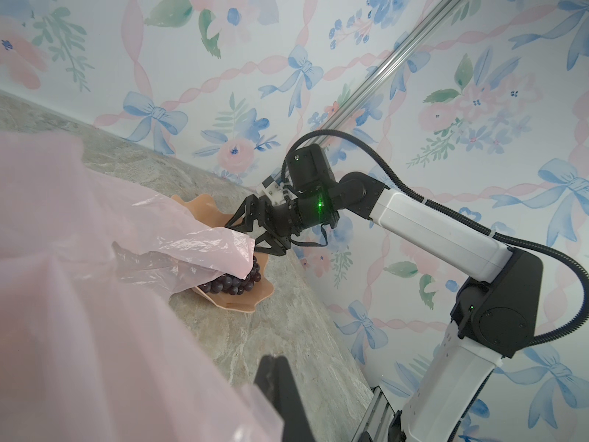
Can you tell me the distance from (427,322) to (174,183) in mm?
752

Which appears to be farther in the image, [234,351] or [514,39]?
[514,39]

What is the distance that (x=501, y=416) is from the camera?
0.618 m

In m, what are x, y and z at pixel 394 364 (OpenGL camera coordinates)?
(0.287, -0.393, -0.736)

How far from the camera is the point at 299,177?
0.427 meters

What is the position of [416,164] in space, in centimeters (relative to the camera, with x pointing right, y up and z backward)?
(36.6, 15.9, -77.7)

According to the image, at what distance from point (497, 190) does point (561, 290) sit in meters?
0.245

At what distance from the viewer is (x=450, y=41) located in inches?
30.52

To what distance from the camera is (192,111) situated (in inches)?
23.71

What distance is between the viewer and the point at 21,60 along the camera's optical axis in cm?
37.1

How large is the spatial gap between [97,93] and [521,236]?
0.987 meters

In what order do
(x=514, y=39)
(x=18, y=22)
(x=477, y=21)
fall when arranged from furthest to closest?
(x=477, y=21), (x=514, y=39), (x=18, y=22)

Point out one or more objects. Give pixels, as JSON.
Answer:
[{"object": "bag", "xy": [197, 245]}]

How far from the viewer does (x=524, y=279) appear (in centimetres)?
33.9

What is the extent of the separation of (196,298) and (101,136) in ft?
1.201

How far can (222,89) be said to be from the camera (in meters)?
0.604

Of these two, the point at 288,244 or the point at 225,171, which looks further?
the point at 225,171

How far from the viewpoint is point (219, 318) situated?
1.414 feet
